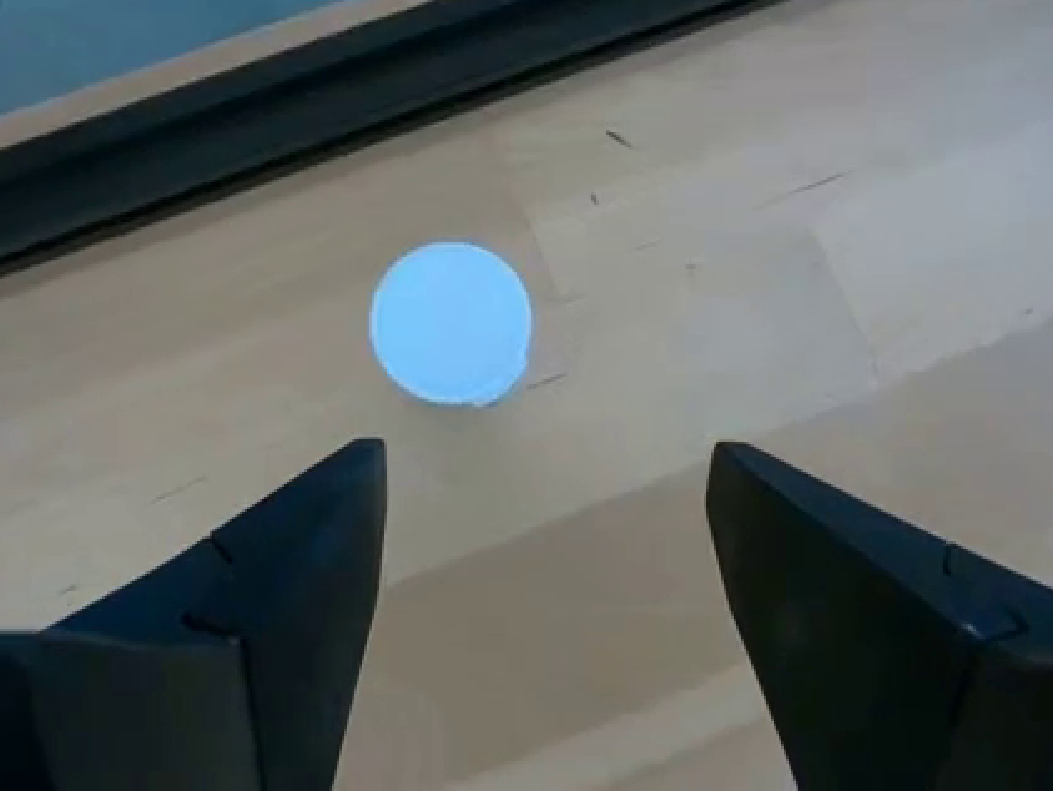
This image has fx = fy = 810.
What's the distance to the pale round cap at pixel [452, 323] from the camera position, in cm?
13.0
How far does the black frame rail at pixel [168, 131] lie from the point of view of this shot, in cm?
17.8
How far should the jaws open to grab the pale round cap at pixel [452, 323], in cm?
2.6
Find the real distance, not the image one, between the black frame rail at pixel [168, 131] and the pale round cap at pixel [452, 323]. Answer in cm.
9.1
